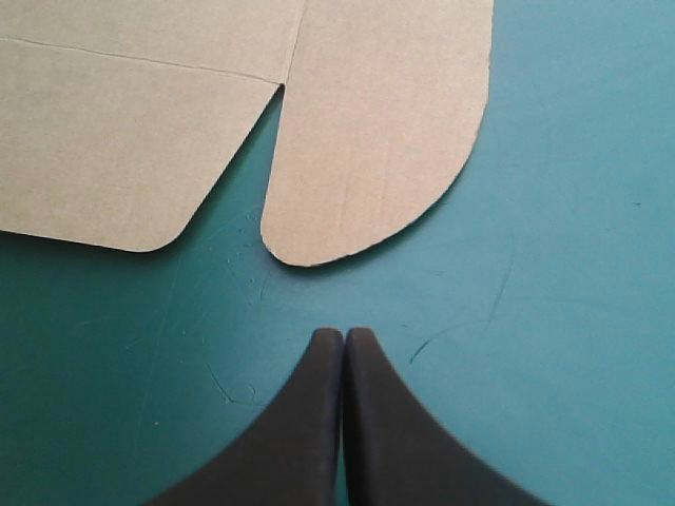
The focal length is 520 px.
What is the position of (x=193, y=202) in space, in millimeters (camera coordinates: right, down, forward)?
(-63, -11, 231)

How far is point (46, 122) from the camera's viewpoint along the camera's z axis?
0.813 ft

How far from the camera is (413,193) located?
22.7cm

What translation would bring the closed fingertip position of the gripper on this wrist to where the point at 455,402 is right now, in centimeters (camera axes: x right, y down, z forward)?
(4.3, 3.3, 7.5)

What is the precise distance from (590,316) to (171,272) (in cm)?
17.1

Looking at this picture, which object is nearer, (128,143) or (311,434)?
(311,434)

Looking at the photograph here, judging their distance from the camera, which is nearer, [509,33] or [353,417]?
[353,417]

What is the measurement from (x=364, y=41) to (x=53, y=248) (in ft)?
0.561

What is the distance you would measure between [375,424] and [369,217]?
0.149 m

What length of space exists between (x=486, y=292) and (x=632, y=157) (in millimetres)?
89

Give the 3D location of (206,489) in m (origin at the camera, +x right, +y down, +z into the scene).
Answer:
(-0.015, 0.030, 0.061)

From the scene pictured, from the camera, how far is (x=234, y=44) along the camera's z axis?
258mm

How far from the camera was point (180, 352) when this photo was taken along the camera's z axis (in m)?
0.211

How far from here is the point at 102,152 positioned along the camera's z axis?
241mm

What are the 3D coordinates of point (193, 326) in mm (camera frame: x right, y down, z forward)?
(-58, 40, 214)

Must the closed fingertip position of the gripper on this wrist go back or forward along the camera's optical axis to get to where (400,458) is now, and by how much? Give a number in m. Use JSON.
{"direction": "back", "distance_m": 0.052}

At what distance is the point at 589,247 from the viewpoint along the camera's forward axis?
0.705ft

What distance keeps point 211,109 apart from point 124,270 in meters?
0.084

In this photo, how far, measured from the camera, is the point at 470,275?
213mm

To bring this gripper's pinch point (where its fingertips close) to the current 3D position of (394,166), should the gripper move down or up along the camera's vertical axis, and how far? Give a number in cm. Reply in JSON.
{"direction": "up", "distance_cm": 6.0}

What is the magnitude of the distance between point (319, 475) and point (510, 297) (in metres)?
0.162

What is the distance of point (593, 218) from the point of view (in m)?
0.219

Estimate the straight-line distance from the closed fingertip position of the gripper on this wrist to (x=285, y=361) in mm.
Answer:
90

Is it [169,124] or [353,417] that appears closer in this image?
[353,417]

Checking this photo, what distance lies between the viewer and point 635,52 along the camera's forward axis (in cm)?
24.5
